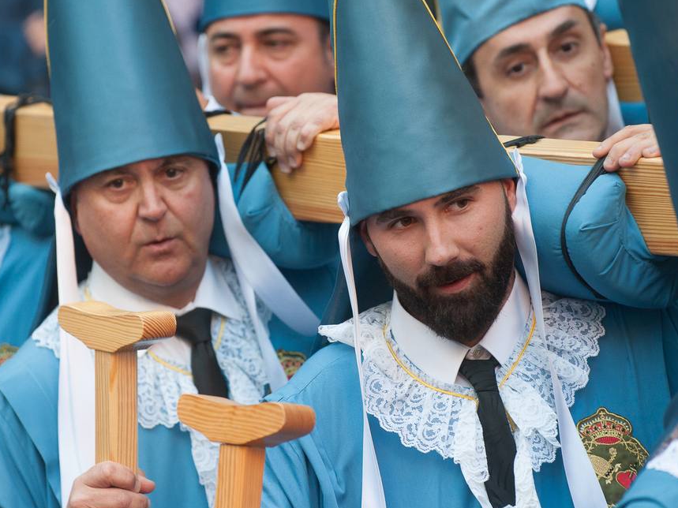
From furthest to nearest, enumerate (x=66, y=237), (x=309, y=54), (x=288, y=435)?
(x=309, y=54) > (x=66, y=237) > (x=288, y=435)

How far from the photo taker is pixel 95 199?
6.71 m

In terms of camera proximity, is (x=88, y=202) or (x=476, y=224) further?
(x=88, y=202)

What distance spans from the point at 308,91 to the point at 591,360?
293 centimetres

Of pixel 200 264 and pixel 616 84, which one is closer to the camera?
pixel 200 264

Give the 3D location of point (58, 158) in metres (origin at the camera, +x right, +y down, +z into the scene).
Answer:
(-0.74, -0.25, 6.81)

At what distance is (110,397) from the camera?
5365 mm

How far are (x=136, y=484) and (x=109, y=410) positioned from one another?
173mm

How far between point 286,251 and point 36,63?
226 inches

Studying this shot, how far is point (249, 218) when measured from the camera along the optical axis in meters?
6.94

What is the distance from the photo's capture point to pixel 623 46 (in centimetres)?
847

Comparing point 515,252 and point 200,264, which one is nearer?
point 515,252

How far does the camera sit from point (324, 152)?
6.53 m

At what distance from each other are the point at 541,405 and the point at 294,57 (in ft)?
10.2

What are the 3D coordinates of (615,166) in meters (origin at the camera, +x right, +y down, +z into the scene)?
(0.61, -0.19, 5.68)

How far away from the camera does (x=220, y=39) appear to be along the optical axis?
8.87m

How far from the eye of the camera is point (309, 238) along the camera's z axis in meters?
6.89

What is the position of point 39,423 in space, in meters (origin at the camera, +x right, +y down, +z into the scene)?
(-0.75, 0.42, 6.43)

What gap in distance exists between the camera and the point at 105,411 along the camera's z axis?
5403 millimetres

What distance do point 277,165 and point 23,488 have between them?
3.73 feet

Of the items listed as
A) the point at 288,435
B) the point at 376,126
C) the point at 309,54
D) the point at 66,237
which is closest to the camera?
the point at 288,435

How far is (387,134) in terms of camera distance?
5549 mm

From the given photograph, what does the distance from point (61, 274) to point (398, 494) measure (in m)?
1.32
